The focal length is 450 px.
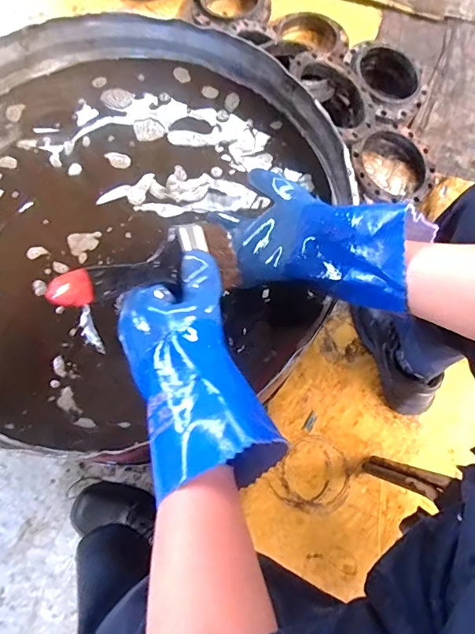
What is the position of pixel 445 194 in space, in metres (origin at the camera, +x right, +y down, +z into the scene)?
(0.439, -0.258, 0.946)

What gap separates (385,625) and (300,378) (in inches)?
20.08

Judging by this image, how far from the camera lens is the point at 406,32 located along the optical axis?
1.107m

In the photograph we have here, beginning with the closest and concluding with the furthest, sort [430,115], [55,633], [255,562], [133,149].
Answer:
1. [255,562]
2. [133,149]
3. [55,633]
4. [430,115]

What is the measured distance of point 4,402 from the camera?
1.637 feet

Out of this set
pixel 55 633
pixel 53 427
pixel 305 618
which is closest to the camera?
pixel 305 618

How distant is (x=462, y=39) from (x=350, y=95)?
0.424m

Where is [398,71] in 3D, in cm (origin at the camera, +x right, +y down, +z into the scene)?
(36.0, -55.1, 100.4)

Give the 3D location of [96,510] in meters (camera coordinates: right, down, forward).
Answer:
(-0.220, 0.301, 0.699)

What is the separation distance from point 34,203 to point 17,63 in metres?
0.209

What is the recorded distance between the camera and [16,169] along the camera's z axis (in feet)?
1.930

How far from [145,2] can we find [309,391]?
42.54 inches

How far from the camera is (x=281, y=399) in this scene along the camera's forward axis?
0.826 meters

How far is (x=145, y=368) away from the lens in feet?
1.127

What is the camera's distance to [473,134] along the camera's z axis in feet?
3.294

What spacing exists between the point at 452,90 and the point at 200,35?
2.333ft

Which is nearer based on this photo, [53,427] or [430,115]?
[53,427]

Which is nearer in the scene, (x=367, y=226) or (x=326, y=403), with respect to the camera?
(x=367, y=226)

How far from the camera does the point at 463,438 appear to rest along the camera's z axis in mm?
805

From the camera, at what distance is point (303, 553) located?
75.1 cm

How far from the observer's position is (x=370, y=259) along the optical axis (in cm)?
39.2

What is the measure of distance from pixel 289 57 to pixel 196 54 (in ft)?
1.500

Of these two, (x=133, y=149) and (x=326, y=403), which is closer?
(x=133, y=149)
